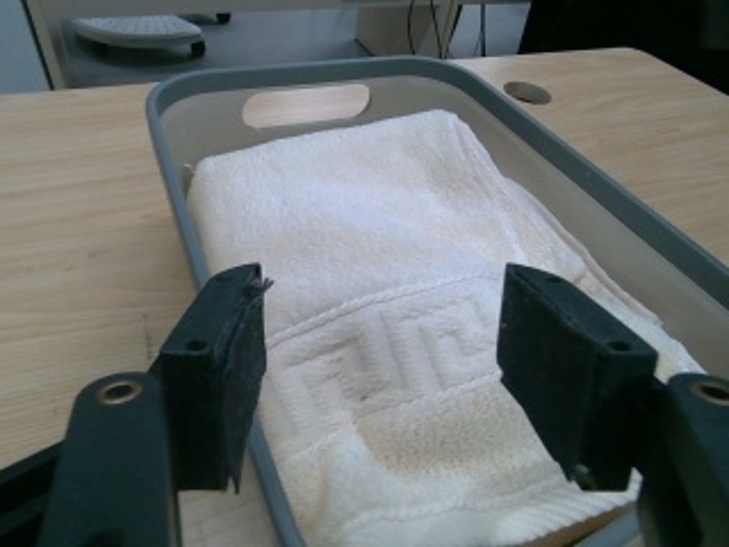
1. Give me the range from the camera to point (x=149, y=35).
Approximately 159.6 centimetres.
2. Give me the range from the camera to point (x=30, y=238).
Approximately 27.8 centimetres.
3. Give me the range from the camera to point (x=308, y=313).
Approximately 19.0 centimetres.
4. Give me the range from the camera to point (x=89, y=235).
Approximately 28.8 centimetres.
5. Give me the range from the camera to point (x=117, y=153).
Approximately 34.7 centimetres.
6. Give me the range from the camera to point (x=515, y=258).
Approximately 23.5 centimetres.
